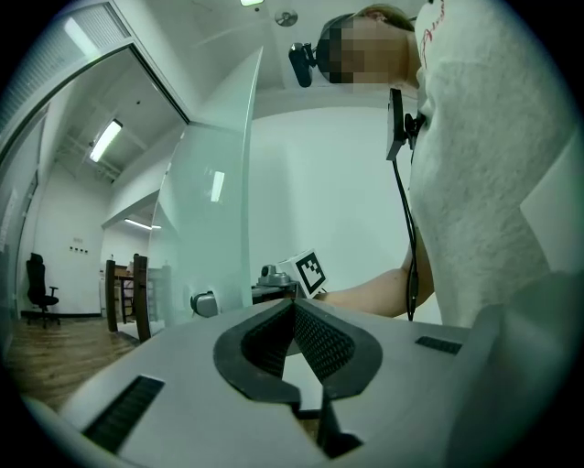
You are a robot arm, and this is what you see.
distance from camera to the spot at pixel [205, 304], in centimeters? Return JSON.
=> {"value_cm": 12.8}
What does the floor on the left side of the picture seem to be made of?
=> Wood or wood-look planks
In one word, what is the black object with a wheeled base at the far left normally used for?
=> Sitting
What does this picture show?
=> A fisheye view over dark gripper jaws shows a person in a light grey top wearing a head-mounted device, with a glass panel beside them and a room with chairs and a wooden floor to the left.
does the point at [359, 253] exceed 32 centimeters in distance from the camera
Return JSON.
=> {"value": true}
